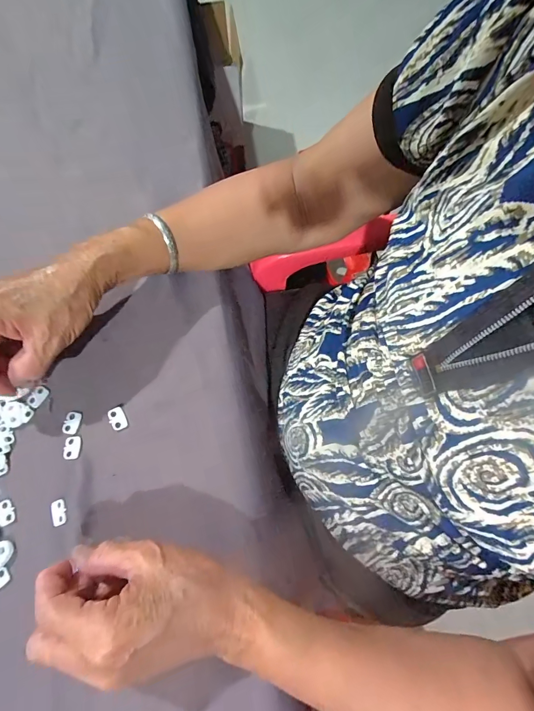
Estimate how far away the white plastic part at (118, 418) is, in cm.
30.7
